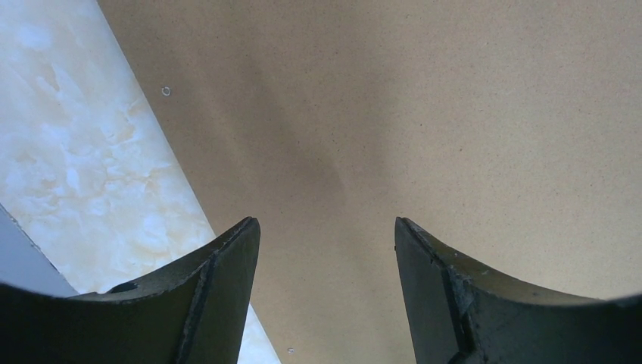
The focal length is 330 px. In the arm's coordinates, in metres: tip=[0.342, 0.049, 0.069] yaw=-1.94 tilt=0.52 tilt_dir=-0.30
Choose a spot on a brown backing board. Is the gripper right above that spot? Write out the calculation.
Brown backing board: pixel (355, 113)
Spot straight below the gripper: (330, 185)
Error right in the image ~ 0.013 m
Error up in the image ~ 0.043 m
Image right, in the arm's axes = (cos(yaw), sin(yaw)) = (cos(-1.94), sin(-1.94)) = (-0.361, -0.933)
Image up, in the arm's axes = (-sin(yaw), cos(yaw)) = (0.933, -0.361)
Move = error right * image right + error up * image up = 0.013 * (-0.361, -0.933) + 0.043 * (0.933, -0.361) = (0.035, -0.028) m
New position = tip + move = (0.342, 0.049) + (0.035, -0.028) = (0.377, 0.021) m
Distance to move = sqrt(0.035**2 + (-0.028)**2) = 0.045 m
Lined up (within 0.02 m)? 0.045 >= 0.02, so no
